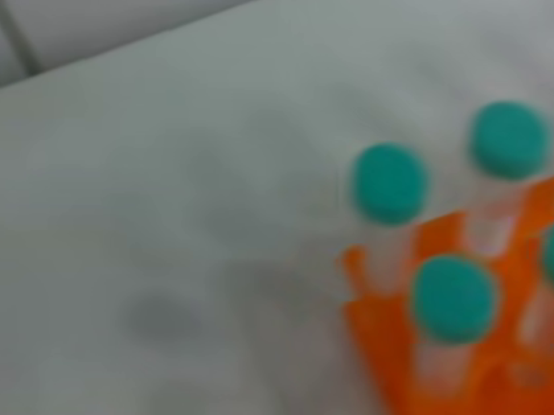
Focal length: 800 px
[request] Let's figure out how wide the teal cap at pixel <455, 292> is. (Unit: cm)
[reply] 2 cm
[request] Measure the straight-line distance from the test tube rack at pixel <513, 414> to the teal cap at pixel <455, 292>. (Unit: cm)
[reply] 9 cm
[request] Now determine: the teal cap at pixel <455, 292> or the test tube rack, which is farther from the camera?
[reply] the test tube rack
